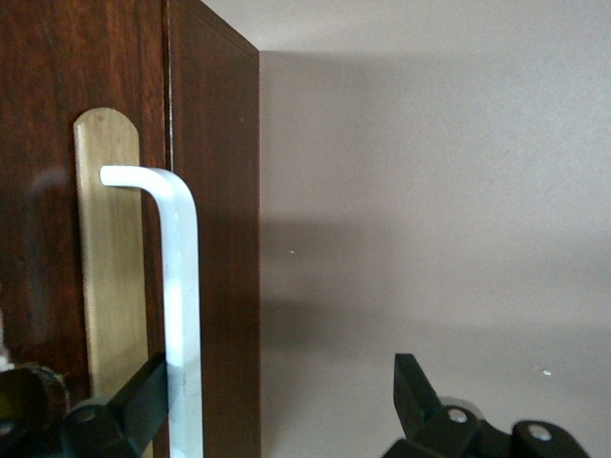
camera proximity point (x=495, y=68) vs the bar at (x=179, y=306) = The bar at (x=179, y=306).
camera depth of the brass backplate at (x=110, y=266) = 14 cm.
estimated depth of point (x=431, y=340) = 26 cm.
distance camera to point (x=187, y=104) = 19 cm.
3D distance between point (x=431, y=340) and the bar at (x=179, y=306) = 19 cm.
